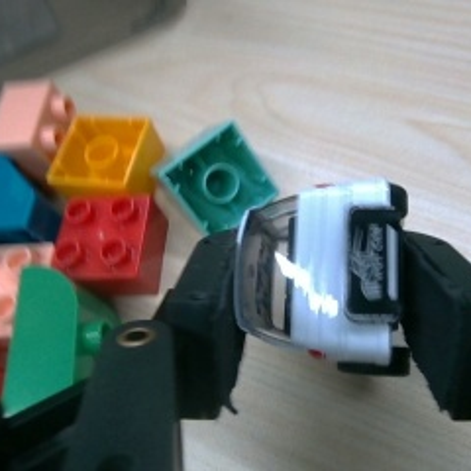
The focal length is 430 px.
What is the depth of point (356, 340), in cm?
8.2
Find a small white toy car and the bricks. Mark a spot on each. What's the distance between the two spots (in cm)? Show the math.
Small white toy car: pixel (313, 267), depth ~ 8.6 cm
Bricks: pixel (103, 220), depth ~ 14.8 cm
Gap in the image plane ~ 7.0 cm
Depth gap = 14.8 - 8.6 = 6.2 cm
Total distance = sqrt(gap in the image plane**2 + depth gap**2) = sqrt(7.0**2 + 6.2**2) = 9.4 cm
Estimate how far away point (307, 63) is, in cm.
20.1
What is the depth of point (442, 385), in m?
0.075
